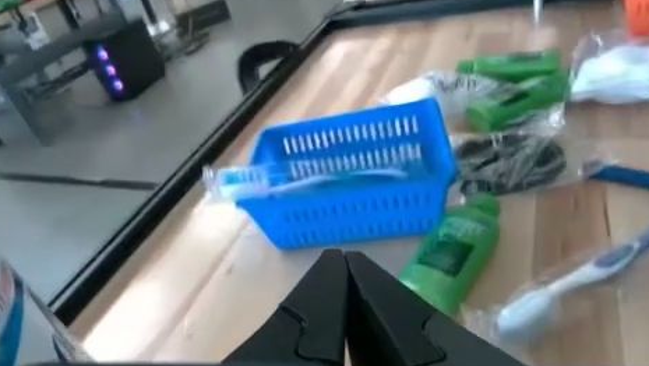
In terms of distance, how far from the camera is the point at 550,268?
0.28 m

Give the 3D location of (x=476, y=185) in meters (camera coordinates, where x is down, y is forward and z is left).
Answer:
(0.002, 0.355, -0.117)

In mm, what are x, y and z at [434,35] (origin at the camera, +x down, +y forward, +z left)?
(-206, 650, -153)

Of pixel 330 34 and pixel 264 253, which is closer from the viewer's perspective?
pixel 264 253

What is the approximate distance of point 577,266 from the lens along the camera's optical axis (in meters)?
0.28

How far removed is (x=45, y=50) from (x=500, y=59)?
344.2 cm

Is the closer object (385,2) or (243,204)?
(243,204)

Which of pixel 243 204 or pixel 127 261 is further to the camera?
pixel 127 261

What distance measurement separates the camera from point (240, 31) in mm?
4057

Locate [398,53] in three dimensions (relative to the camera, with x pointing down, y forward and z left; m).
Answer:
(-0.176, 0.631, -0.100)

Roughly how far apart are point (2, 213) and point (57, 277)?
93.4 centimetres

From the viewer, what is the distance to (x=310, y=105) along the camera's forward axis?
0.56 m

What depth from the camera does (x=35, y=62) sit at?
3030 mm

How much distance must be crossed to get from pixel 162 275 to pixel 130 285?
0.094ft

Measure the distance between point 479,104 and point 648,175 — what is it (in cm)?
14.6

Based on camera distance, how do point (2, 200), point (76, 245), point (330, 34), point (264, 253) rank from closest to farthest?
point (264, 253), point (330, 34), point (76, 245), point (2, 200)

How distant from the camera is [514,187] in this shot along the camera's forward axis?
0.35 metres

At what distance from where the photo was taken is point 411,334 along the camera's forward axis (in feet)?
0.22

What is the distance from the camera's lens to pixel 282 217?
329 millimetres

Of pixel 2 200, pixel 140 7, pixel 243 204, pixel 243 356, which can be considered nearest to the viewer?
pixel 243 356

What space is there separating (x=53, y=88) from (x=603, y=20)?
11.922 ft

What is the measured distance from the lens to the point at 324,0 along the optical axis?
13.598 feet

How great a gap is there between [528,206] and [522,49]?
286 millimetres
